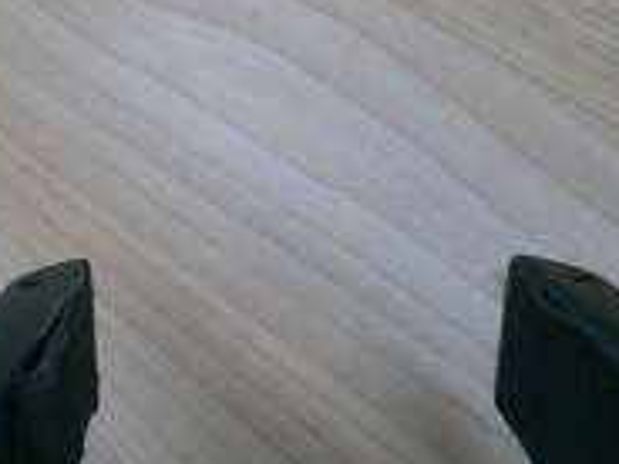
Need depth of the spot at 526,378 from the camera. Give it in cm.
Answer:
Around 9.1 cm.
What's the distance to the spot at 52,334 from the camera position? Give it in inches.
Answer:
Somewhere near 3.0 in.
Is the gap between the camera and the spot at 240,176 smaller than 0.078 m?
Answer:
No
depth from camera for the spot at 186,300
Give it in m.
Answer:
About 0.132 m from the camera.
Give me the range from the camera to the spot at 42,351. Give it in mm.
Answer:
About 74 mm.
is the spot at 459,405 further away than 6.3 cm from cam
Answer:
Yes
